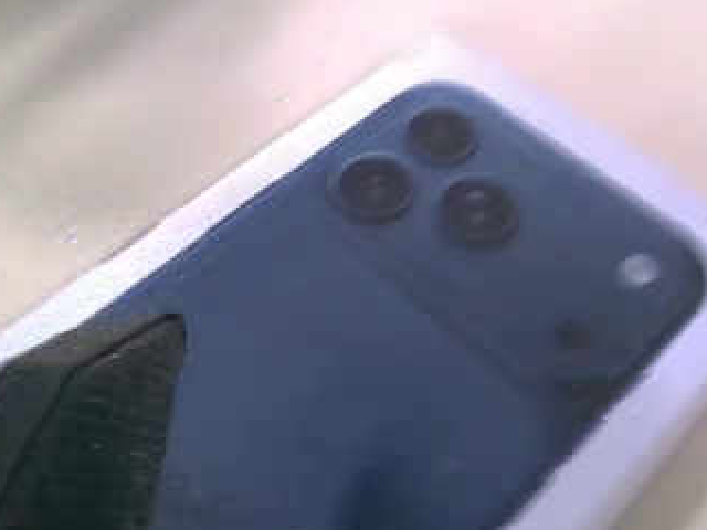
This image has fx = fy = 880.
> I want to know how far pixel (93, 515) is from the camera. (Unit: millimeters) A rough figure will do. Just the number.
76
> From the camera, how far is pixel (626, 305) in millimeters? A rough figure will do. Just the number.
157
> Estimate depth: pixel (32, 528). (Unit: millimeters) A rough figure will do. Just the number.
65
